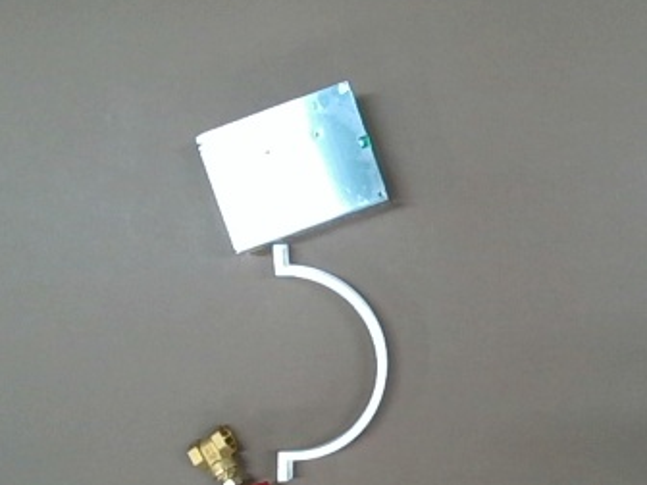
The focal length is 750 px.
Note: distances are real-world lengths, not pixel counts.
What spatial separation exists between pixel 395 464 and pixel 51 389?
30.7cm

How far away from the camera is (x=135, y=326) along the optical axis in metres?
0.655

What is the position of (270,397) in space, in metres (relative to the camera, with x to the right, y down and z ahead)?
(-0.045, 0.133, 0.637)

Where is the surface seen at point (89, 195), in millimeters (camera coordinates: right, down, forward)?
(-198, -39, 663)

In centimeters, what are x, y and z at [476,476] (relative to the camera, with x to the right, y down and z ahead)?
(12.9, 19.8, 60.9)

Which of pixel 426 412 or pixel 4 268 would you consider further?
pixel 4 268

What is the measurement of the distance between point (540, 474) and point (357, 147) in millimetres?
311

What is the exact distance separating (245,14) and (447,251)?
259 mm

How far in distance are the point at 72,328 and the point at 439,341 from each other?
1.042 feet

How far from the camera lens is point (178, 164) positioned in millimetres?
652

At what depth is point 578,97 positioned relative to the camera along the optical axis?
0.606 m

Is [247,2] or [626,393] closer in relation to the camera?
[626,393]

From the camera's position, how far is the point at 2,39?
2.219ft

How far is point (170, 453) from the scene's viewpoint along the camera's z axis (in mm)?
648

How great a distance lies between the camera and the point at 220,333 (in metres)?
0.644

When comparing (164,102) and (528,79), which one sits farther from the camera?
(164,102)

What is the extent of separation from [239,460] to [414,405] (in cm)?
15.9

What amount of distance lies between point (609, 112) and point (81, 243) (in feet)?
1.500

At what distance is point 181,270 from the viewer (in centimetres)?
65.0

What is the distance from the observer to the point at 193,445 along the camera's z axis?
2.120 ft

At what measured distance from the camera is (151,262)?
0.654 metres
